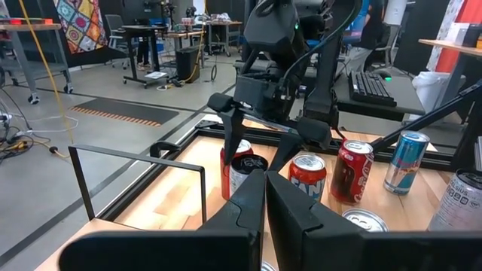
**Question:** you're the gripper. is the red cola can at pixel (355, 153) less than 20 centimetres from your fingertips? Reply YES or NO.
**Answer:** NO.

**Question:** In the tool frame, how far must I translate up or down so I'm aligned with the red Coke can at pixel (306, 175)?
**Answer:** 14.2 centimetres down.

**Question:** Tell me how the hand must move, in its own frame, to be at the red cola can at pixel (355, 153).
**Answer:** 20.1 centimetres to the right; 12.9 centimetres down; 32.6 centimetres forward.

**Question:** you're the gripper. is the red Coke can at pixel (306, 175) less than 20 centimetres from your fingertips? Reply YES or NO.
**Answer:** NO.

